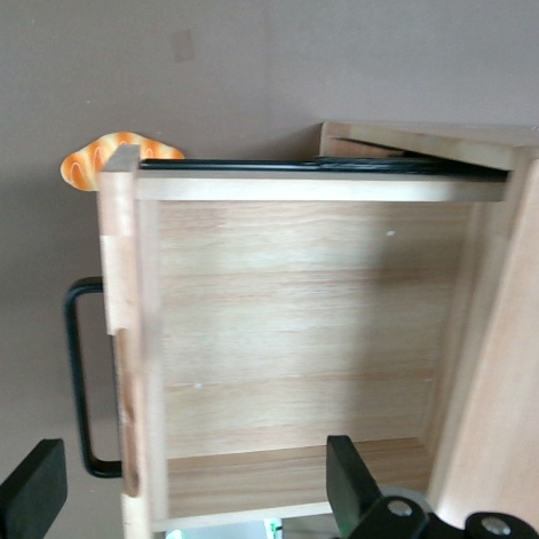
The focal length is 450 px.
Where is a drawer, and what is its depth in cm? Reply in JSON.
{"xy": [290, 309], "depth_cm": 38.0}
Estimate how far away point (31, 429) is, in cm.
63.5
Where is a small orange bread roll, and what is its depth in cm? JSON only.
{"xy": [81, 165], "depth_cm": 48.2}
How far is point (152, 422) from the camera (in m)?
0.331
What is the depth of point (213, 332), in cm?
37.7
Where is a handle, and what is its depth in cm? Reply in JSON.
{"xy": [106, 469], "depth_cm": 34.7}
